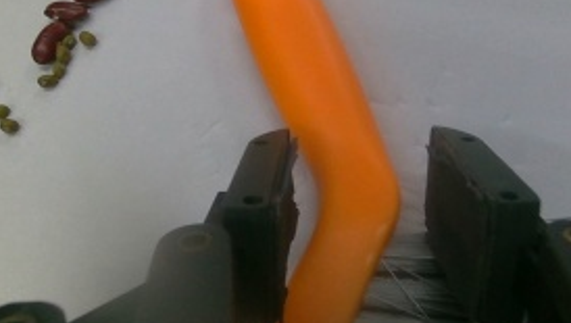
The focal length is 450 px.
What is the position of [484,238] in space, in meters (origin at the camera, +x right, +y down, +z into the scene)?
(0.031, 0.012, 0.069)

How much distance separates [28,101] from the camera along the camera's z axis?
0.148 m

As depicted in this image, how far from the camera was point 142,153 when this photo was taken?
5.29 inches

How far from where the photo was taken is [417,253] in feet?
0.318

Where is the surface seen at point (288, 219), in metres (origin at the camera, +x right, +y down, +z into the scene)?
(0.001, 0.011, 0.083)

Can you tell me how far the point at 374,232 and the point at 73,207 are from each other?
0.288ft

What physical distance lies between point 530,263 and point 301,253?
4.6 cm

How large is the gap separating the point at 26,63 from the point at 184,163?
0.071m

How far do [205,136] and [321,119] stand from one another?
0.047 metres

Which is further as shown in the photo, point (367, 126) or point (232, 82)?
point (232, 82)

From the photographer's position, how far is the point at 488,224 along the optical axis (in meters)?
0.068

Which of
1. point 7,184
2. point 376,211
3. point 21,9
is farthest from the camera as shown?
point 21,9

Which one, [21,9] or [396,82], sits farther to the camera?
[21,9]

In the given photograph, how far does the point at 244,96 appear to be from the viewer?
0.135 metres

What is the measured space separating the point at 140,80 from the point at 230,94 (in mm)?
30

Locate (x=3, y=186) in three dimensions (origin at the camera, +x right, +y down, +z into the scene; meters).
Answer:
(-0.082, 0.007, 0.138)

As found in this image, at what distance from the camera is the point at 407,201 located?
116 millimetres

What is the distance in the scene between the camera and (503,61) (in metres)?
0.126

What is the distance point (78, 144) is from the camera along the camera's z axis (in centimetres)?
13.9

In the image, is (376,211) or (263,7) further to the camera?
(263,7)

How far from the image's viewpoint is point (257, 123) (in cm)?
13.1

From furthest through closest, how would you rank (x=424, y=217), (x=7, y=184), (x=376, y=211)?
(x=7, y=184) > (x=424, y=217) > (x=376, y=211)
